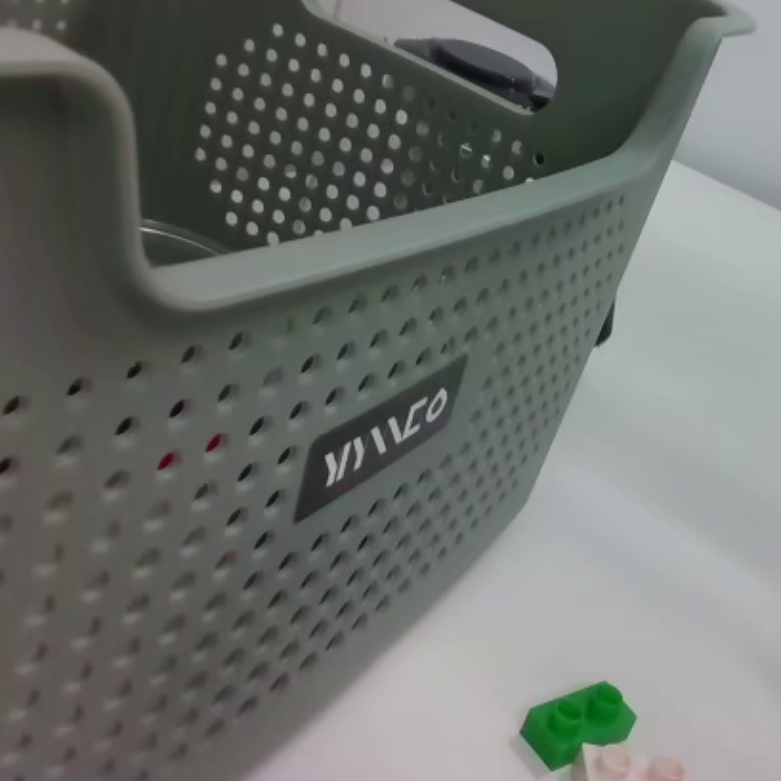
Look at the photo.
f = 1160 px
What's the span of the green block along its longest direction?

roughly 0.031 m

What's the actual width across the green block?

roughly 0.015 m

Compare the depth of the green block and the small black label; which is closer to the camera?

the small black label

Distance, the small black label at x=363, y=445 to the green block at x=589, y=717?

roughly 0.134 m

